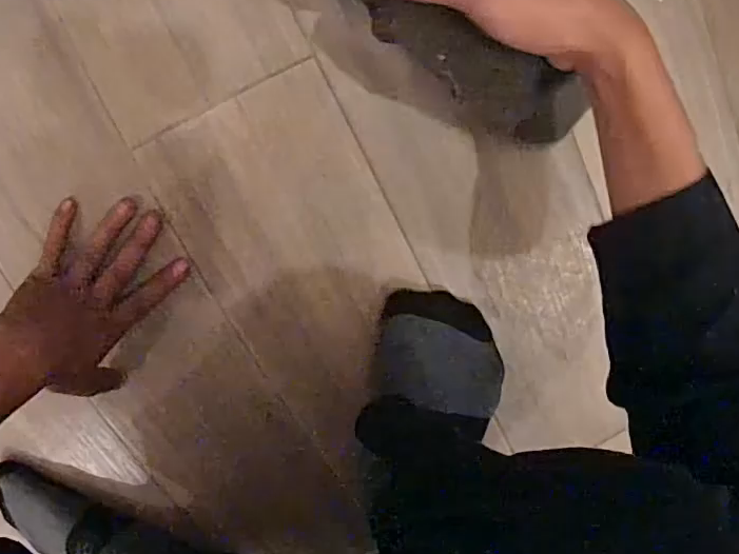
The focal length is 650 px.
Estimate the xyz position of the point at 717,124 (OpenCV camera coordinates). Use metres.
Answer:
(0.302, -0.118, 0.493)

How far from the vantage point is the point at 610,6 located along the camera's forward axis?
0.908 feet

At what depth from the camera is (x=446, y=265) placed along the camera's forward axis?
19.81 inches

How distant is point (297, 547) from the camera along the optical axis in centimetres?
53.3

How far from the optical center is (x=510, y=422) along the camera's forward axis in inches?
22.25

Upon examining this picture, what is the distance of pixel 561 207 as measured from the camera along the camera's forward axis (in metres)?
0.49

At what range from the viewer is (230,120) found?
43.9 centimetres

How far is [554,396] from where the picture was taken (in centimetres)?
55.6

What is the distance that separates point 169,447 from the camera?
0.53 m

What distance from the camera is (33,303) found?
1.310ft
